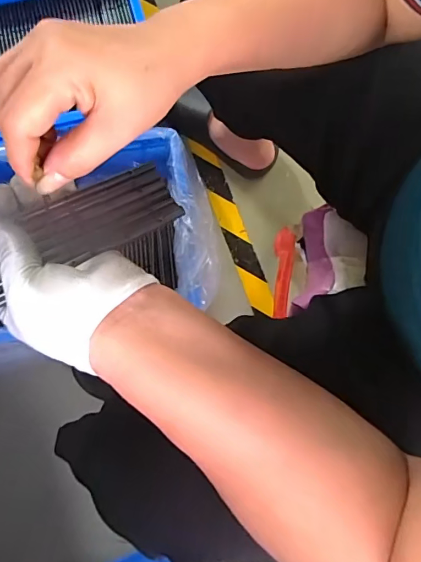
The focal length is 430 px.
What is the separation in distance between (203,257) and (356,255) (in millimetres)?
224

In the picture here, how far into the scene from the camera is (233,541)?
32.0 cm

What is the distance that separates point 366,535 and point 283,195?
63.5 centimetres

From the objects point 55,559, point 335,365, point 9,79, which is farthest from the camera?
point 55,559

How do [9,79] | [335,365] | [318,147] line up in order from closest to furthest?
[9,79] < [335,365] < [318,147]

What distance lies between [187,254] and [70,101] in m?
0.467

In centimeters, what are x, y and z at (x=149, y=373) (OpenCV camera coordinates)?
(-3.4, 4.6, 24.6)

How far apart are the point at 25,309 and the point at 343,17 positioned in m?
0.292

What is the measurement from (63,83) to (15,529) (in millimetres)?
778

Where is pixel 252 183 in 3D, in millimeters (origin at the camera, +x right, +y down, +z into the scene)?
(79, -196, 820)

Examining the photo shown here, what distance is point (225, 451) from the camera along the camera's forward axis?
26.1 centimetres

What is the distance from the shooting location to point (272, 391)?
270mm

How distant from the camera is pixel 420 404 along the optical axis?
0.368 metres

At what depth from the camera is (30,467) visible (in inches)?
31.46

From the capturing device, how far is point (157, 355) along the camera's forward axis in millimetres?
246

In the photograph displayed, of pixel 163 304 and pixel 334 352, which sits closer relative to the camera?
pixel 163 304

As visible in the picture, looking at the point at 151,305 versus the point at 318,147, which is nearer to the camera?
the point at 151,305

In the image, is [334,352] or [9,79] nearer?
[9,79]

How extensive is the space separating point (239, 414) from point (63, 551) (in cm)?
67.3

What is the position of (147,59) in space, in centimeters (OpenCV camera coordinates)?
(-3.4, -11.8, 21.0)

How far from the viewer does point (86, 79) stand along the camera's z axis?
19.9cm

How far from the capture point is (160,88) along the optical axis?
22.1cm

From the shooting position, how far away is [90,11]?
77.1 cm
